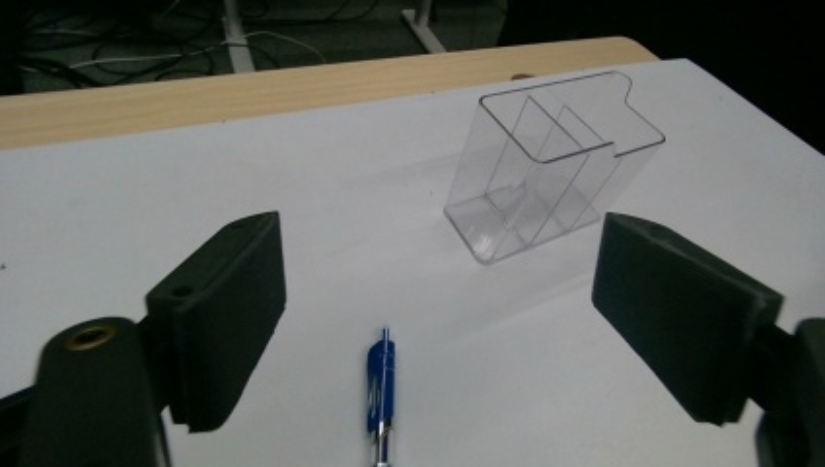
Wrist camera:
Query: Is a gripper opening of 0.28 meters too small to fit around the organizer near (563, 143)?
Result: no
Query: With respect to the blue pen near (382, 351), what is the relative position of the organizer near (563, 143) along the camera's left/right, up/down and forward/back axes?
Result: right: 0.122 meters, then up: 0.130 meters, then forward: 0.051 meters
